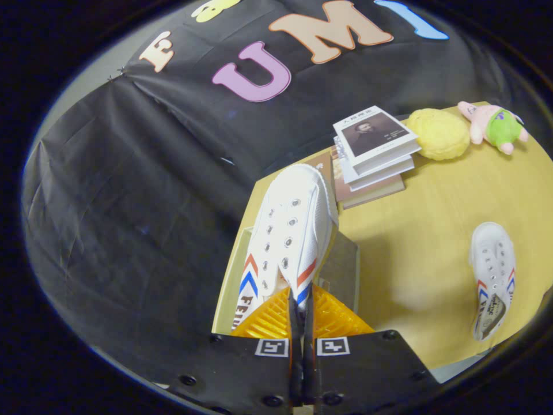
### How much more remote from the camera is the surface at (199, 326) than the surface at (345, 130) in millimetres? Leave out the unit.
170

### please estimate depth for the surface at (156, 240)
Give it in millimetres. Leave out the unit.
727

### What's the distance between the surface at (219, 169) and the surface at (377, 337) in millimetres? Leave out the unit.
1068

